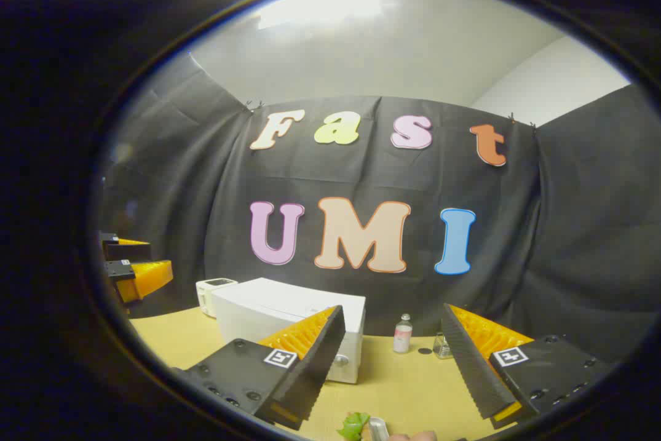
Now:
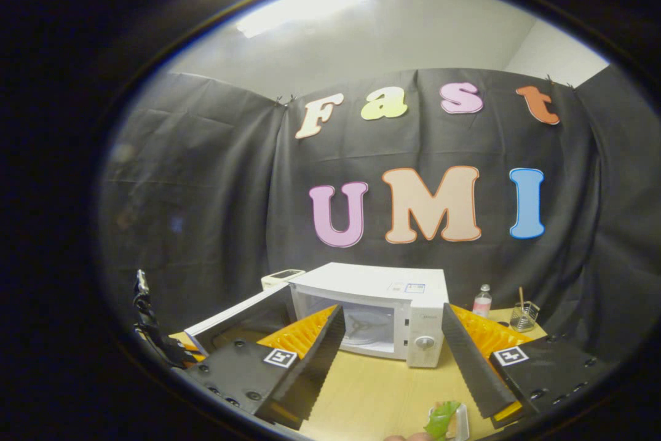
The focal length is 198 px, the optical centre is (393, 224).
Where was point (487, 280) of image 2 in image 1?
[408, 310]
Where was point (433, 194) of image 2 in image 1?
[363, 226]
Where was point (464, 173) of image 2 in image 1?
[396, 209]
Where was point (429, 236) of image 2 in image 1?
[355, 265]
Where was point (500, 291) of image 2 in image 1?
[421, 321]
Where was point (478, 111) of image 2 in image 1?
[424, 148]
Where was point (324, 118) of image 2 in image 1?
[281, 133]
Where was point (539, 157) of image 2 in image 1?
[476, 197]
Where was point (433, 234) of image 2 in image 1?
[360, 263]
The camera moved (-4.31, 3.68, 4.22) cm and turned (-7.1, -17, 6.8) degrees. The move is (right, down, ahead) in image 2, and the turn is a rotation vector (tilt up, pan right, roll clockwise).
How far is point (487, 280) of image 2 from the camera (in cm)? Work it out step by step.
In image 1: (408, 310)
Lens distortion: too large to triangulate
Depth by eye ≈ 69.2 cm
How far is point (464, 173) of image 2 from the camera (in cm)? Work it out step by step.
In image 1: (396, 209)
Lens distortion: too large to triangulate
Depth by eye ≈ 69.7 cm
